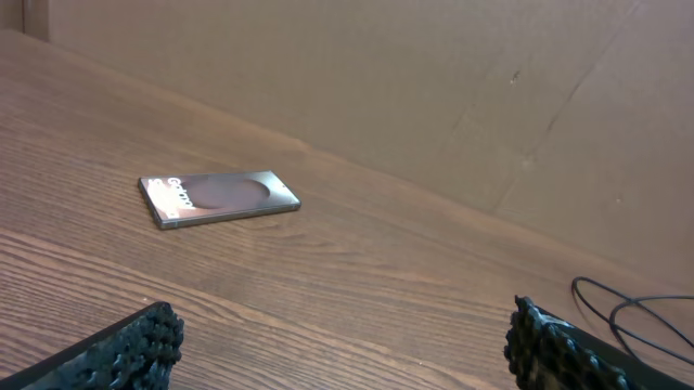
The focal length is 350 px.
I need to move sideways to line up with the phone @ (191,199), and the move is 0.161 meters left.
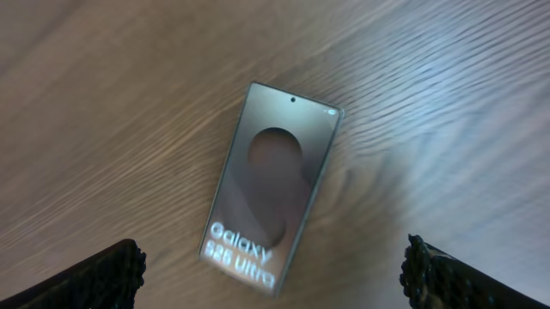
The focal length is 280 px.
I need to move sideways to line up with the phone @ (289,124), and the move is 0.011 meters right.
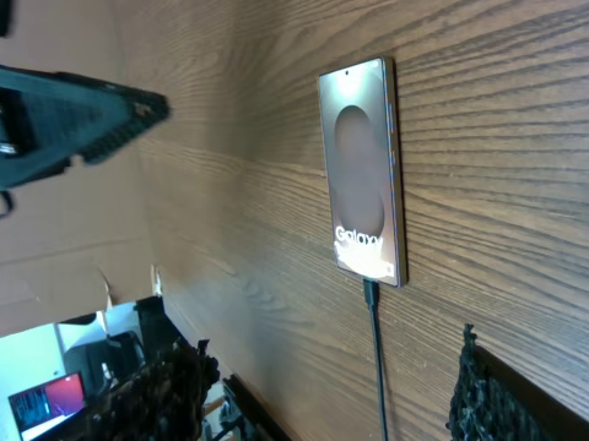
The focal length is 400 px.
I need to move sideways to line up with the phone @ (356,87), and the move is 0.014 meters right.
